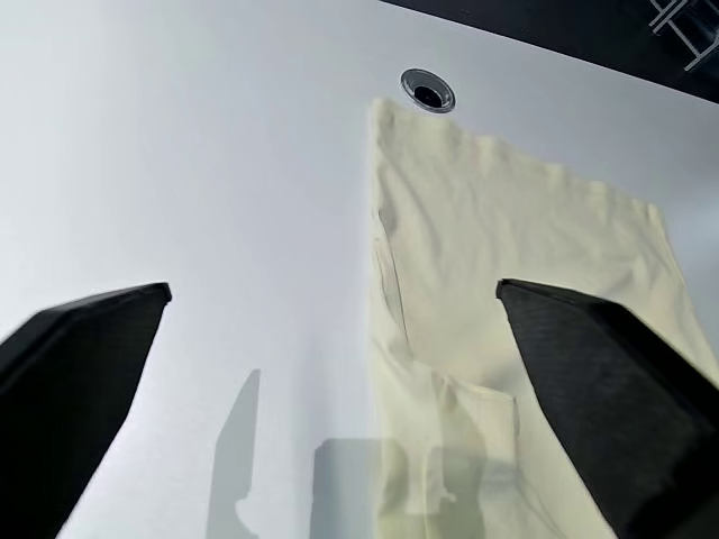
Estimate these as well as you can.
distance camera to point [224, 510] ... 15 cm
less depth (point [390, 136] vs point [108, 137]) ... Point [108, 137]
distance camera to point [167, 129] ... 23 cm
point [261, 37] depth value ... 29 cm
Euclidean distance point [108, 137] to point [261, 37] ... 16 cm
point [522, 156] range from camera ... 34 cm
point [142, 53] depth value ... 25 cm
